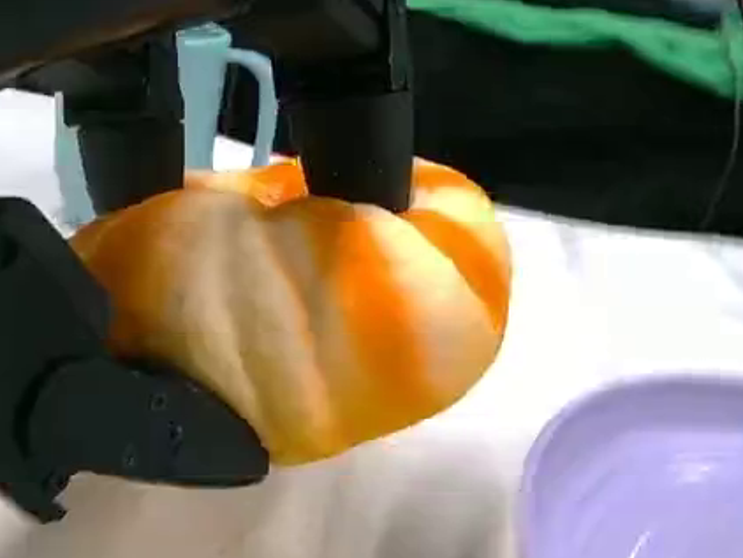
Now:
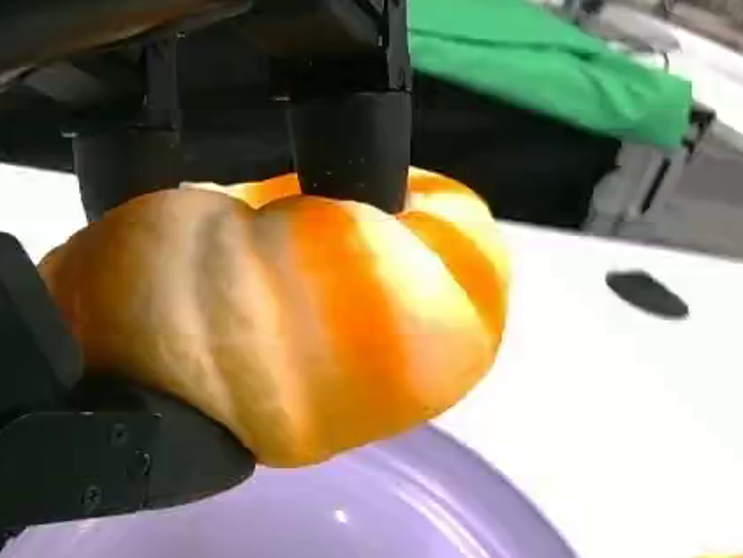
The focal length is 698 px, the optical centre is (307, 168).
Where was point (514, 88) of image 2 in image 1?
out of view
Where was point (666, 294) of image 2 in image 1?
out of view
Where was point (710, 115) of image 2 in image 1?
out of view
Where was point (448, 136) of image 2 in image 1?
out of view
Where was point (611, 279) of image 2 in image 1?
out of view
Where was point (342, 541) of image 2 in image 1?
out of view
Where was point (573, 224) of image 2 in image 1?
out of view
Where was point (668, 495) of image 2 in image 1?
out of view
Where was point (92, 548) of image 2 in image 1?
[622, 553]
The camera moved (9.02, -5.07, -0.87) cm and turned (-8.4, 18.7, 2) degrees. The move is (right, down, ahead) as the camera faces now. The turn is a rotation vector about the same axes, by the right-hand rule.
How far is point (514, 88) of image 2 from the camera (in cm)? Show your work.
Match in image 1: out of view, so can't triangulate
Estimated depth ≈ 68.6 cm
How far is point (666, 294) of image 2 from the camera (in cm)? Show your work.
Match in image 1: out of view, so can't triangulate
Estimated depth ≈ 49.3 cm
